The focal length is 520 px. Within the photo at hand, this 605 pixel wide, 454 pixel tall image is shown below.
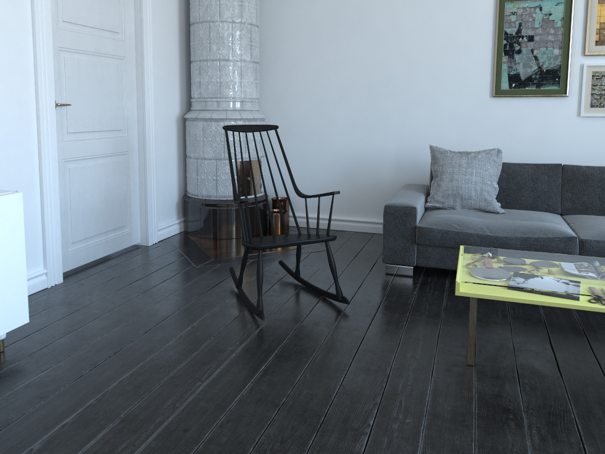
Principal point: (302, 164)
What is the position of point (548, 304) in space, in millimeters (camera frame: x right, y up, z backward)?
(986, -560, -2085)

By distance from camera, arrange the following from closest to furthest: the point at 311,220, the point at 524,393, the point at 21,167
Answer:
the point at 524,393, the point at 21,167, the point at 311,220

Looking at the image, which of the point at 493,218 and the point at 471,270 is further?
the point at 471,270

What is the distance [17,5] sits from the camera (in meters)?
2.95

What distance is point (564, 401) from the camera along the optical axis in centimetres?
201

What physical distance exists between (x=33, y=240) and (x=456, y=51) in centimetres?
343

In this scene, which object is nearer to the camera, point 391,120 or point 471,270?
point 391,120

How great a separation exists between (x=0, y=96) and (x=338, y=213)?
2889mm

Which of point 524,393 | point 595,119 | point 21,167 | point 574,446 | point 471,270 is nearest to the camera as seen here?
point 574,446

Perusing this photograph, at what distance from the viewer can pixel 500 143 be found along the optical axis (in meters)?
4.28

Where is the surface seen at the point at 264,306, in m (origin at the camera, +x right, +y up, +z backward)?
(-0.21, -0.80, -2.94)

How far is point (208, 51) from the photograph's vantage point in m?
4.35

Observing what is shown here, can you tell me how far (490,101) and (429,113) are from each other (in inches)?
19.3

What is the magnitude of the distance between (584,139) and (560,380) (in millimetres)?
2490

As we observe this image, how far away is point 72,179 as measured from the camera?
3.48 meters

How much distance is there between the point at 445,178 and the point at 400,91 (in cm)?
103

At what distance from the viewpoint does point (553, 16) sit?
4061mm

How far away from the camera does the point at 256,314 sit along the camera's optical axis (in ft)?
8.92

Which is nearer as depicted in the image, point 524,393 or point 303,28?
point 524,393

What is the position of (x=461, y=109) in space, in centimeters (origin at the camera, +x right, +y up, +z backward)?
(133, 47, -435)

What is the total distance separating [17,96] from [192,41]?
1774 millimetres

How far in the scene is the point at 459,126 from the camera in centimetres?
437

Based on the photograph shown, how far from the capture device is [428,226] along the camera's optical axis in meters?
3.38
